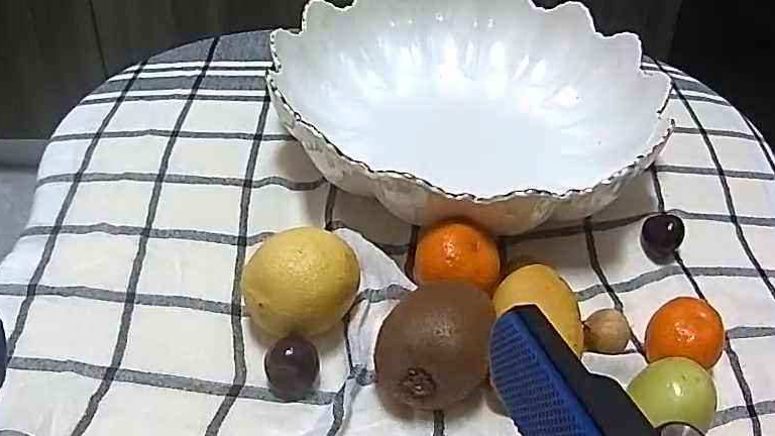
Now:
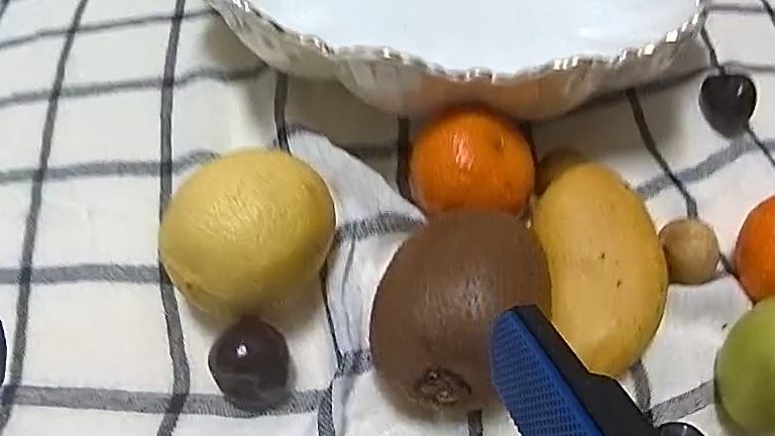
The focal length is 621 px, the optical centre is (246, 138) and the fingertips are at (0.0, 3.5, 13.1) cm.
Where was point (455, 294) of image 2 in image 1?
[431, 320]
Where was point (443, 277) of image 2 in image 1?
[426, 311]
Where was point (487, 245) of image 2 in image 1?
[460, 300]
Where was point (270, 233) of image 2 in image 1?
[320, 276]
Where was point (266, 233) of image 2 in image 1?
[317, 276]
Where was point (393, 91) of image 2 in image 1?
[408, 204]
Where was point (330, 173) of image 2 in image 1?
[360, 254]
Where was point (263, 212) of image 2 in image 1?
[316, 262]
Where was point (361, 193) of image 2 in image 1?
[379, 271]
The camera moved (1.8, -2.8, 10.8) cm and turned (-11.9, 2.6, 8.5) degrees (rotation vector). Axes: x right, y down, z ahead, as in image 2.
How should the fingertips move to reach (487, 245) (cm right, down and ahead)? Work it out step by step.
In image 1: (460, 300)
Lens distortion: noticeable, but triangulation still works here
Corrected for the turn = (460, 300) rotated by (11.9, -2.6, -8.5) degrees = (435, 137)
Shift in y = 137 - 245 = -108 px
Pixels from centre = 137 - 138 = -1 px
Depth = (focal length * move down - pixels from centre * move ahead) / shift = (621 * (-2.8) - (-1) * 10.8) / (-108) = (-1738.8 - (-10.8)) / (-108) = -1728 / (-108) = 16.0 cm
Right of the camera ~ 6.7 cm
Down from the camera ~ 3.0 cm
Offset = (right, down, depth) - fingertips = (6.7, 3.0, 16.0) - (0.0, 3.5, 13.1) = (6.7, -0.5, 2.9) cm
Would the fingertips close on that exact spot? no
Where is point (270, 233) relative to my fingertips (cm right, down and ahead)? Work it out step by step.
In image 1: (320, 276)
Lens distortion: small
Corrected for the turn = (320, 276) rotated by (11.9, -2.6, -8.5) degrees = (300, 135)
Shift in y = 135 - 233 = -98 px
Pixels from centre = 135 - 138 = -3 px
Depth = (focal length * move down - pixels from centre * move ahead) / shift = (621 * (-2.8) - (-3) * 10.8) / (-98) = (-1738.8 - (-32.4)) / (-98) = -1706.4 / (-98) = 17.4 cm
Right of the camera = (x - centre x) * depth / focal length = (270 - 246) * 17.4 / 621 = 0.7 cm
Down from the camera = (y - centre y) * depth / focal length = (233 - 138) * 17.4 / 621 = 2.7 cm
Offset = (right, down, depth) - fingertips = (0.7, 2.7, 17.4) - (0.0, 3.5, 13.1) = (0.7, -0.8, 4.3) cm
Would the fingertips close on that exact spot? no
